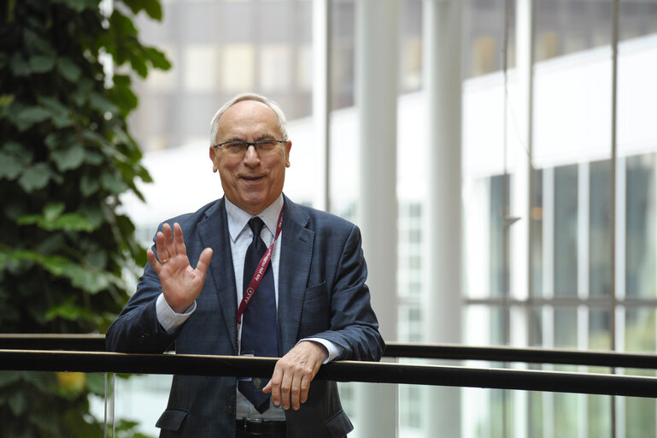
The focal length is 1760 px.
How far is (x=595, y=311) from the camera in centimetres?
1693

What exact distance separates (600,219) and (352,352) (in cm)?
1195

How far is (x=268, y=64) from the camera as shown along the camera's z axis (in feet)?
55.1

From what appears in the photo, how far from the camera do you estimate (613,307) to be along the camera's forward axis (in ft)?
52.7

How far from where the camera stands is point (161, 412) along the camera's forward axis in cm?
548

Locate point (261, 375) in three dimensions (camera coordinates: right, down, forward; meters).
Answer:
(-0.19, 0.46, 5.12)

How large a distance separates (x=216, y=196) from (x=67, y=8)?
6.74 meters

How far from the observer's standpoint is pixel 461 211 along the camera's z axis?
51.8 ft

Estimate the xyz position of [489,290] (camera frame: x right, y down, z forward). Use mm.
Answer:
(1596, 705, 17407)

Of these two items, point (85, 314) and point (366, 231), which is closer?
point (85, 314)

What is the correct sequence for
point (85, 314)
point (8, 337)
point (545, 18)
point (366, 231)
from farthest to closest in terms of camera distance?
1. point (545, 18)
2. point (366, 231)
3. point (85, 314)
4. point (8, 337)

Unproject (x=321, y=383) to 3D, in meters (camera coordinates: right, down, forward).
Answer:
(-0.02, 0.48, 5.16)

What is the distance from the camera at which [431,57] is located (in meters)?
15.7

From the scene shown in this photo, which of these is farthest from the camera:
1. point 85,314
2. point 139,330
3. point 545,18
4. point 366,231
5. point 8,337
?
point 545,18

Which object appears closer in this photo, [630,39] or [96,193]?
[96,193]

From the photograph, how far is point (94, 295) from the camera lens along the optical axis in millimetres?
9998

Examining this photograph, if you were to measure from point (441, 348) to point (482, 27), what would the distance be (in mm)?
10834

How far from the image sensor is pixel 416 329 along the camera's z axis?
1773 cm

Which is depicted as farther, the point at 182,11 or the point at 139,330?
the point at 182,11

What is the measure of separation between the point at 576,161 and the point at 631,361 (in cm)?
1048

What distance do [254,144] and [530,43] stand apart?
37.3ft

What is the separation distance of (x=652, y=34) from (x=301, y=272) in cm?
1145

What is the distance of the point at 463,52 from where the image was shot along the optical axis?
1741 cm
